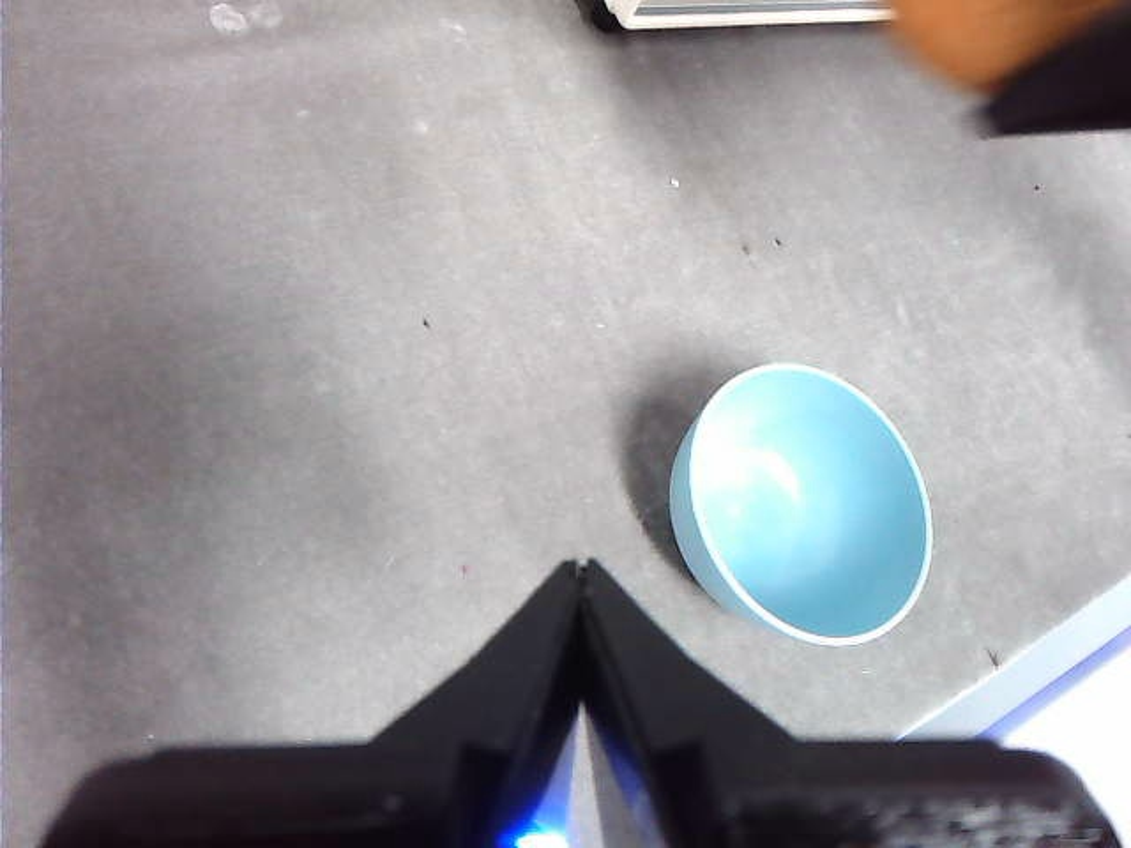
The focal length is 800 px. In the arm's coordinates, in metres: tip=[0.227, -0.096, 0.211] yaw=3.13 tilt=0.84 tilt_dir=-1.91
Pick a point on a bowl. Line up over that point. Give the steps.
Bowl: pixel (799, 493)
Where the gripper would land: (394, 718)
Offset right in the image ≈ 0.183 m
Offset up in the image ≈ 0.106 m
Image right, in the arm's axes = (cos(yaw), sin(yaw)) = (cos(3.13), sin(3.13)) = (-1.000, 0.012)
Image up, in the arm's axes = (-sin(yaw), cos(yaw)) = (-0.012, -1.000)
Move = offset right × image right + offset up × image up = 0.183 × (-1.000, 0.012) + 0.106 × (-0.012, -1.000) = (-0.184, -0.104) m
Goal = tip + move = (0.227, -0.096) + (-0.184, -0.104) = (0.043, -0.200) m
Distance to move = √((-0.184)² + (-0.104)²) = 0.211 m
Lined up already (within 0.02 m)? 0.211 ≥ 0.02, so no
